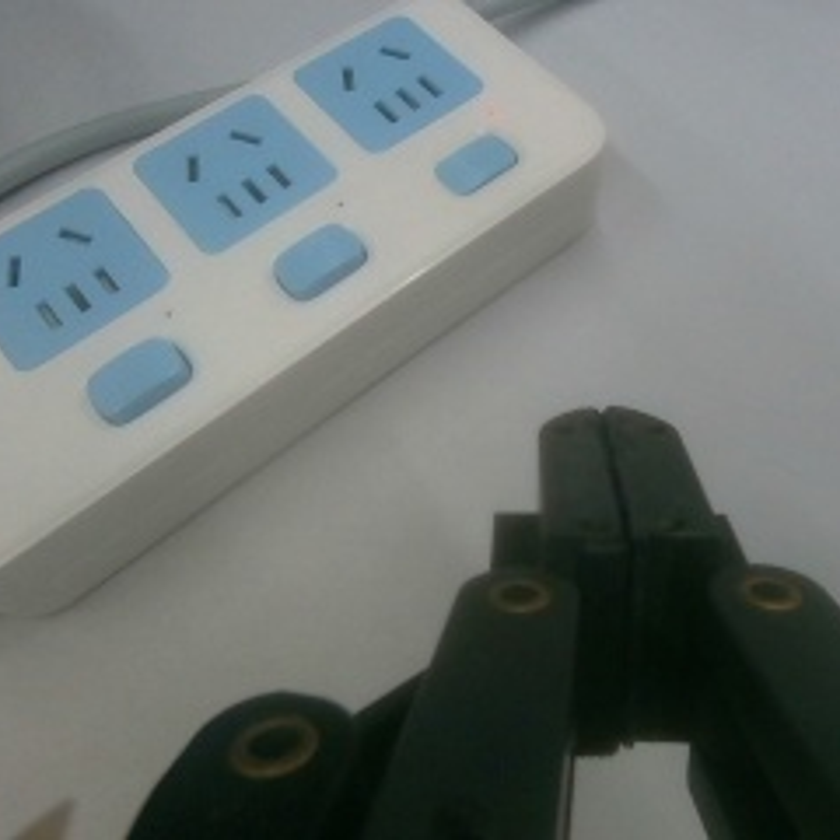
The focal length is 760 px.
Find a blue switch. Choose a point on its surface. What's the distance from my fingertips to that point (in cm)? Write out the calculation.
Where the fingertips would meet: pixel (594, 464), depth ≈ 11.2 cm
Blue switch: pixel (145, 376), depth ≈ 14.3 cm
Ahead = object depth - fingertip depth = 14.3 - 11.2 = 3.1 cm
Right of the fingertips ≈ -8.2 cm
Down from the fingertips ≈ -1.5 cm
Total distance = √(ahead² + right² + down²) = √(3.1² + (-8.2)² + (-1.5)²) = 8.9 cm
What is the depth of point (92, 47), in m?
0.220
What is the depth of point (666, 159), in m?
0.210
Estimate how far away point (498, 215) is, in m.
0.165
